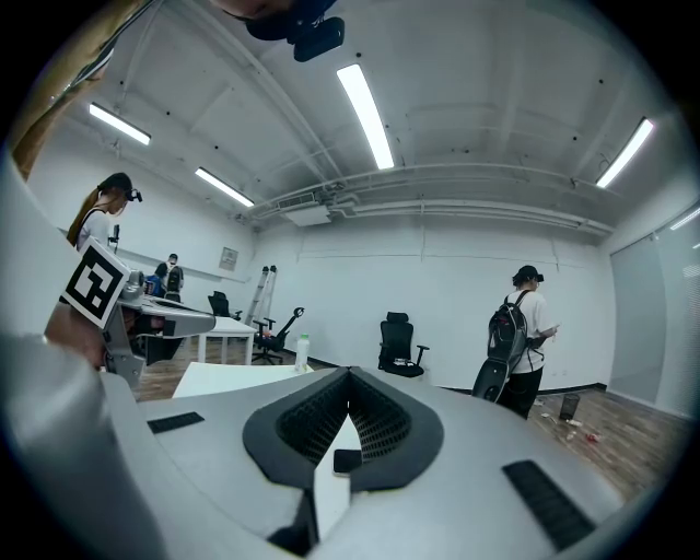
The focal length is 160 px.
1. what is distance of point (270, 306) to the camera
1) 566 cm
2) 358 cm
2) 358 cm
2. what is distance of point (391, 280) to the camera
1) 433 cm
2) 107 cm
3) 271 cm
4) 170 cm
3) 271 cm
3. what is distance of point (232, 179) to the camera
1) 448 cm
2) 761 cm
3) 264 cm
3) 264 cm
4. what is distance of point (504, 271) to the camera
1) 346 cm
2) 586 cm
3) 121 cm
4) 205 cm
4) 205 cm
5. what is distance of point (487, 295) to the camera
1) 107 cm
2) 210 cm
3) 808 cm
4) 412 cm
2) 210 cm
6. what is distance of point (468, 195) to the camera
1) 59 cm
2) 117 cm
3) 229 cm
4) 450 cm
3) 229 cm
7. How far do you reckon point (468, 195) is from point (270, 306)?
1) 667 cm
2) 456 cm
2) 456 cm
